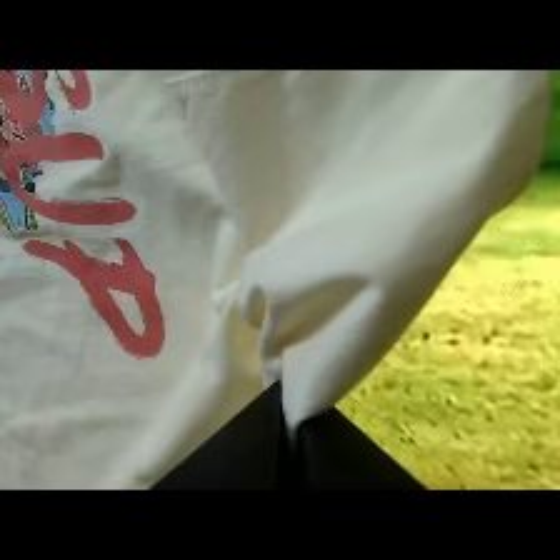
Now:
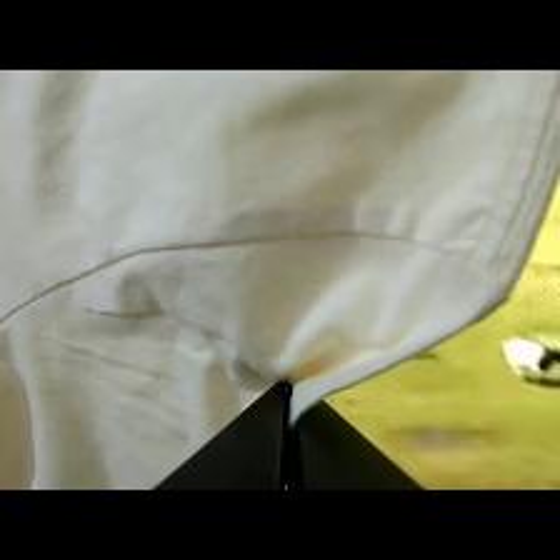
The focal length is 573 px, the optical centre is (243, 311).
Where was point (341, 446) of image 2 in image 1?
on the gripper
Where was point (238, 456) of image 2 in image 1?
on the gripper
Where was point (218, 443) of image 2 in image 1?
on the gripper
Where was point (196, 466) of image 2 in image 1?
on the gripper
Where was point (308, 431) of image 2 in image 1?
on the gripper
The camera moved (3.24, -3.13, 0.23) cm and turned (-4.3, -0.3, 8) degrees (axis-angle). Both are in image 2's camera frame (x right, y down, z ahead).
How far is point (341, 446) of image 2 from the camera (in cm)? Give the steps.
Match in image 1: it moves with the camera, so can't triangulate
Depth ≈ 12.0 cm
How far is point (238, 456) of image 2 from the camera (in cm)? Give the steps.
Match in image 1: it moves with the camera, so can't triangulate
Depth ≈ 11.6 cm
